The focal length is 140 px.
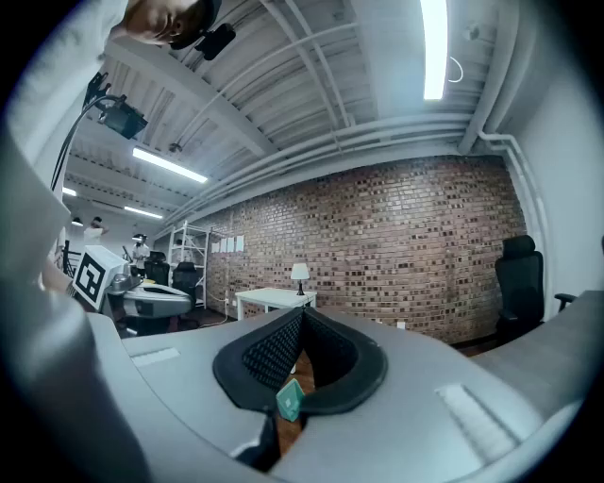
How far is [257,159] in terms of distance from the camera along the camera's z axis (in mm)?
2294

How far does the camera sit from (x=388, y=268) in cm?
141.5

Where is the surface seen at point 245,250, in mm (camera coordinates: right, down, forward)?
(-1029, 221, 2387)

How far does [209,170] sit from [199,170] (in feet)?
0.79

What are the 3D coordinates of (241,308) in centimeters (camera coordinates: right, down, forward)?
(-75.5, 85.0, 151.1)

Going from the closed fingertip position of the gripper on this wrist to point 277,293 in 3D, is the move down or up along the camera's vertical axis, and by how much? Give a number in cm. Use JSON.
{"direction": "down", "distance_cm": 62.1}

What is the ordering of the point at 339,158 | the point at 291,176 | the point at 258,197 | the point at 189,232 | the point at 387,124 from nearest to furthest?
the point at 387,124 < the point at 339,158 < the point at 291,176 < the point at 258,197 < the point at 189,232

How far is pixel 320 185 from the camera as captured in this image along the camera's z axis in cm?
195.2

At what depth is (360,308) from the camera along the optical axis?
146.7 centimetres

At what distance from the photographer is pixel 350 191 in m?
1.74

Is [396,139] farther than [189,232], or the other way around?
[189,232]

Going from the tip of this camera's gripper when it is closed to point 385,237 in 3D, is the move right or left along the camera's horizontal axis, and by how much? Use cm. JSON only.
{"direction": "right", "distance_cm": 92.6}

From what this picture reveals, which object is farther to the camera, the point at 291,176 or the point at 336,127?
the point at 291,176

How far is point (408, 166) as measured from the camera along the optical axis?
56.85 inches

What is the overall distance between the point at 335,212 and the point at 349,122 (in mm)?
1132

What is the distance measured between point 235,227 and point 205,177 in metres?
1.10

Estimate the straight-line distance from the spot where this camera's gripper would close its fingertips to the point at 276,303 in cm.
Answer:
128.7

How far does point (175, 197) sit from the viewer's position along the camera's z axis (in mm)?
3085

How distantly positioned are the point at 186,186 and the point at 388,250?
4.38 meters

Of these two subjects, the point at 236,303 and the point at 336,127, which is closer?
the point at 336,127

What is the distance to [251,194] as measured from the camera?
2537 mm

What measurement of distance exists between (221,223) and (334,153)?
104.63 inches

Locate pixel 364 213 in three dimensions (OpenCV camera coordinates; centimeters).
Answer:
(72.9, -29.3, 162.3)

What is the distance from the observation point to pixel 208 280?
281.6 cm

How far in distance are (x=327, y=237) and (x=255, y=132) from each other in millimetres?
1766

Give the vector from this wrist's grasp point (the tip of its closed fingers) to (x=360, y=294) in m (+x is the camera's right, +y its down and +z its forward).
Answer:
(0.654, 0.597, 1.387)

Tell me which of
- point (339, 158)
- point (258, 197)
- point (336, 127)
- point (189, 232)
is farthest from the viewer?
point (189, 232)
